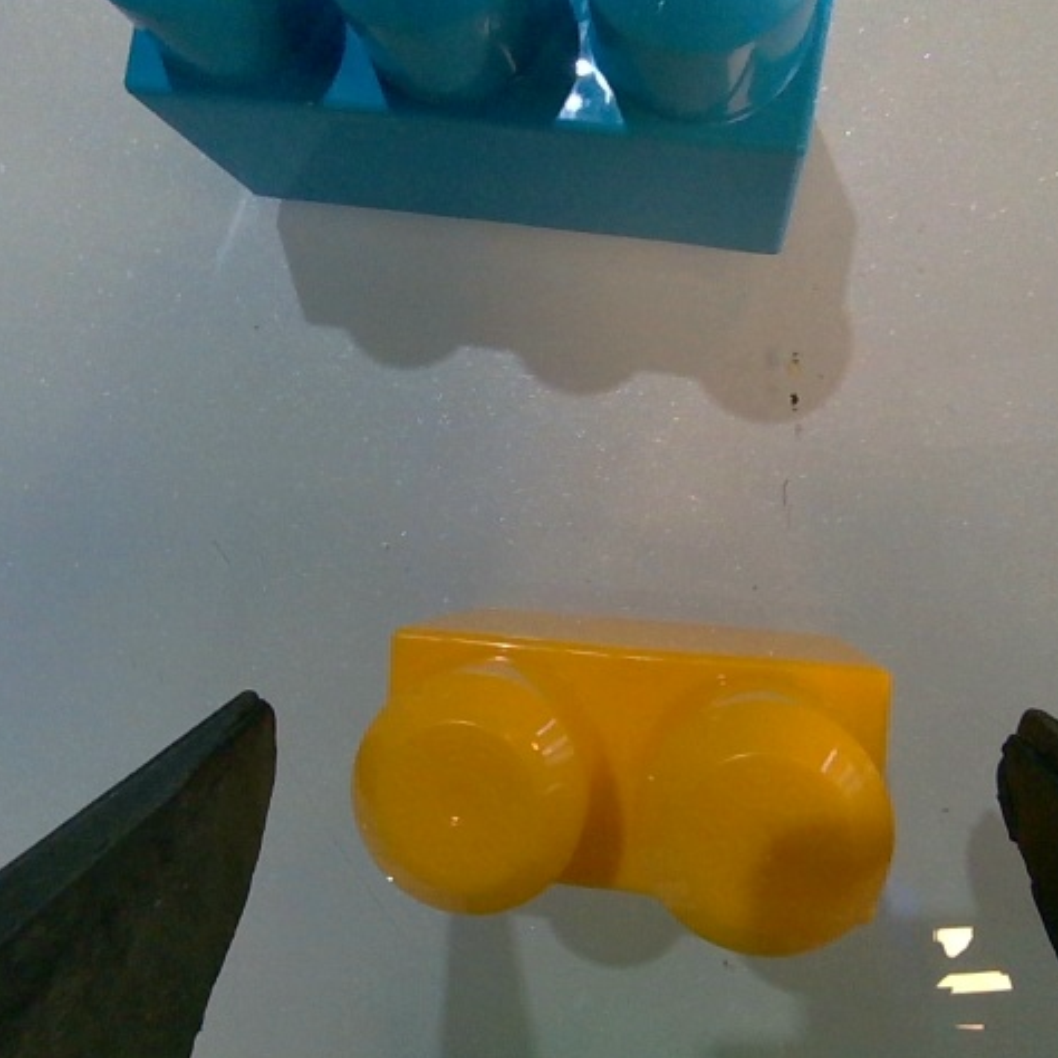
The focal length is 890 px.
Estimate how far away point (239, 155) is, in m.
0.138
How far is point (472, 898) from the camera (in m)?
0.091
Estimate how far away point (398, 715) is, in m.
0.094
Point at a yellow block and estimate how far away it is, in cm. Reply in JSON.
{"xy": [681, 764], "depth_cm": 9.0}
